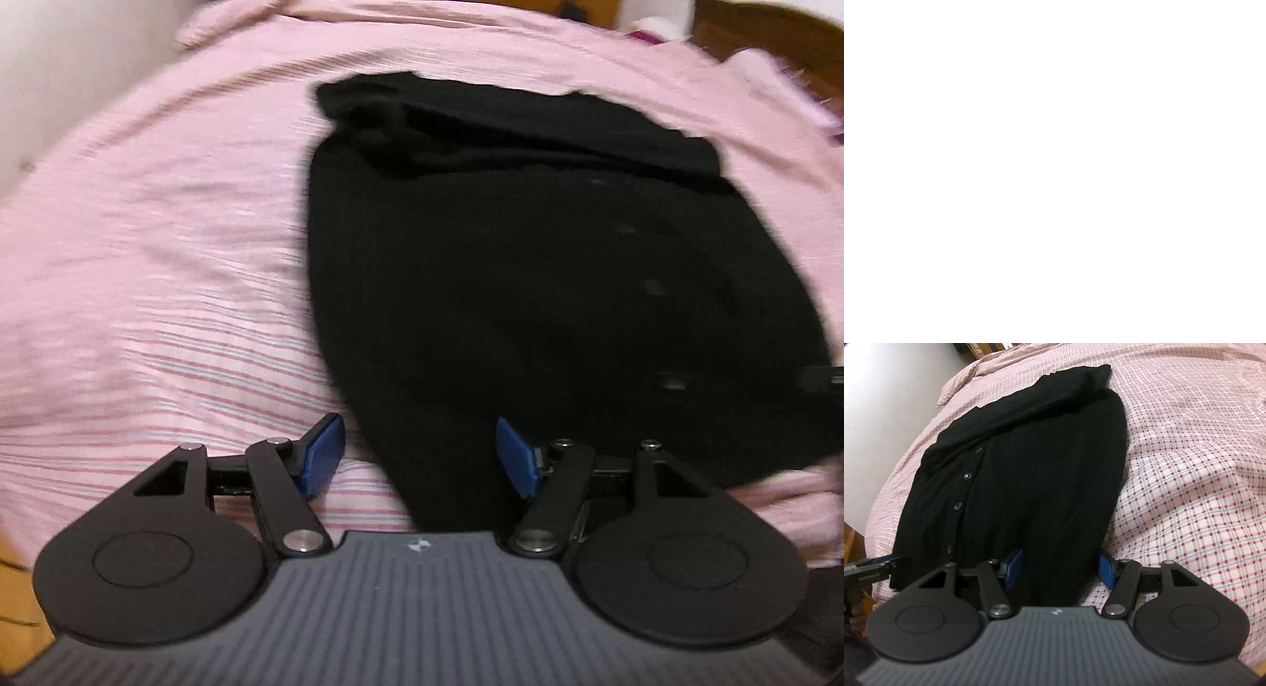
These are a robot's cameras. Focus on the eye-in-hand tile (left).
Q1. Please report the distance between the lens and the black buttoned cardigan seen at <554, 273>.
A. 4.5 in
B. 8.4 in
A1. B

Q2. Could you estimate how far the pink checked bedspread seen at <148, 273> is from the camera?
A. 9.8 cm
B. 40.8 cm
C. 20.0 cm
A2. C

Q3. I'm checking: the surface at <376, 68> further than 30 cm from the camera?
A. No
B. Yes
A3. B

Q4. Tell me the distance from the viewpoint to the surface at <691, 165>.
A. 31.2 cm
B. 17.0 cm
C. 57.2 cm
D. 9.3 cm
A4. A

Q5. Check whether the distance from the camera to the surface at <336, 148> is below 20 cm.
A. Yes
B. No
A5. B

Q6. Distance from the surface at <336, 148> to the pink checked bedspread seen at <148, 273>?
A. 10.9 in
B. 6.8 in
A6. B

